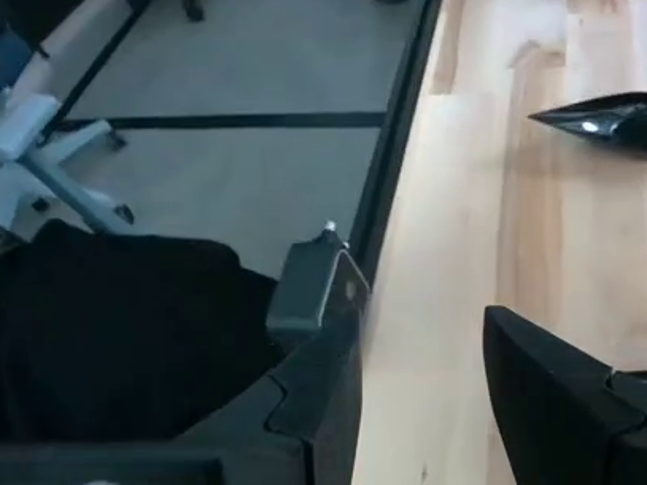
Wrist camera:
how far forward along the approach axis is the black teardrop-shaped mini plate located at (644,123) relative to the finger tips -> 19.6 centimeters along the approach axis.
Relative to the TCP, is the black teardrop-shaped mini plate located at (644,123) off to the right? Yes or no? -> yes
